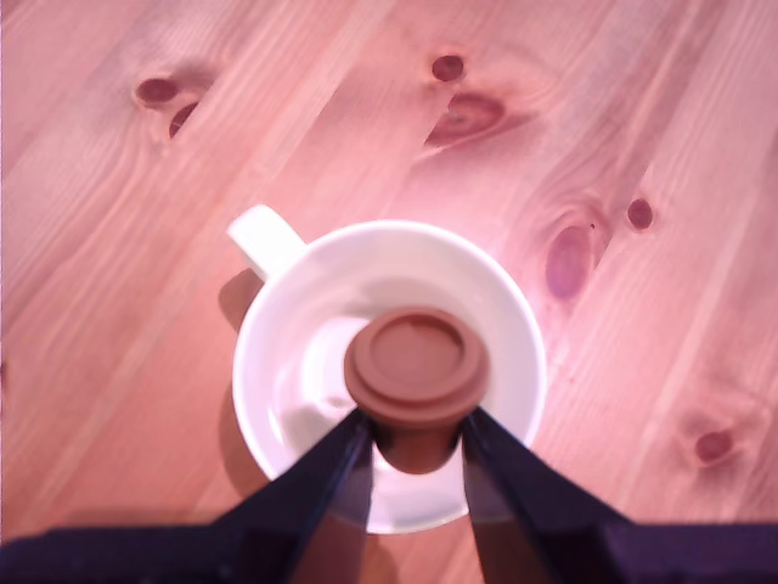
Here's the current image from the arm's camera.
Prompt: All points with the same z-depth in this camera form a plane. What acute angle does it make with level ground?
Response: 13°

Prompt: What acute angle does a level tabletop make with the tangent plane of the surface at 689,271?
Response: 0°

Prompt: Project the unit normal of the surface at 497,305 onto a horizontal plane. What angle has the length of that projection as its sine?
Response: 58°

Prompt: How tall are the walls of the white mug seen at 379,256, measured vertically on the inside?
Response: 7.3 cm

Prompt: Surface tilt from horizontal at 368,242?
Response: 70°

